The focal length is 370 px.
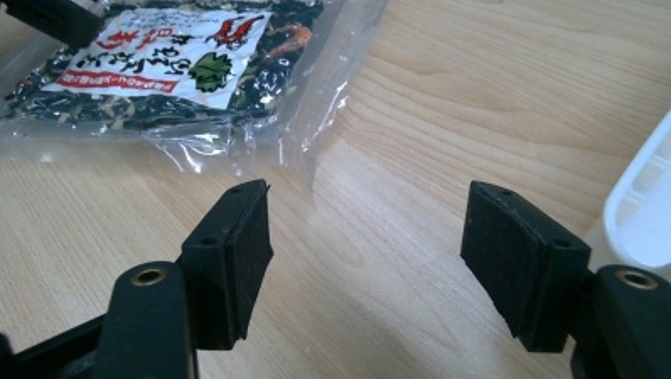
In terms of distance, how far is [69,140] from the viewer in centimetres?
20.8

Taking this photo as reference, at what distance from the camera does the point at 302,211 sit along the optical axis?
0.564 ft

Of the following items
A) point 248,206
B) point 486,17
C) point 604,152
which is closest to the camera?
point 248,206

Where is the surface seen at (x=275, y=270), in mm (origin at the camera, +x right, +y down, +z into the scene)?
(-25, 34, 155)

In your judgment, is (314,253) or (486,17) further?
(486,17)

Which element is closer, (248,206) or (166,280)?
(166,280)

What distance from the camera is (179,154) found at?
7.78 inches

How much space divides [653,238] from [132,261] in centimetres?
22.2

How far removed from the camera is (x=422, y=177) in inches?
7.09

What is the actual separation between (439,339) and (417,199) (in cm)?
6.3

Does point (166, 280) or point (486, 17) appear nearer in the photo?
point (166, 280)

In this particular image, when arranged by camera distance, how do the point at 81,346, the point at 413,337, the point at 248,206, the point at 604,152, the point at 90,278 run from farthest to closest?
the point at 604,152 → the point at 90,278 → the point at 413,337 → the point at 248,206 → the point at 81,346

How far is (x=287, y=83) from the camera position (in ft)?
0.688

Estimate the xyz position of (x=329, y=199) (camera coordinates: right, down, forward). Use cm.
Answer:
(-0.3, 0.5, 17.6)

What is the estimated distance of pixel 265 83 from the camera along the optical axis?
0.678ft

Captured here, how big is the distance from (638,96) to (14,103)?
0.367m

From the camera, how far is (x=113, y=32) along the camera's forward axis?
0.804 feet

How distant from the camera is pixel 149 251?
164 mm

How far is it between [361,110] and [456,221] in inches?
3.32

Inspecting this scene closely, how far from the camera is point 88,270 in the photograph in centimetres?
16.0

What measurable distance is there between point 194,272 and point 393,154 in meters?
0.137

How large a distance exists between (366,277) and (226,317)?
0.087m

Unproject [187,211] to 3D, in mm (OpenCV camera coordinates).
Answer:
(-71, 11, 175)
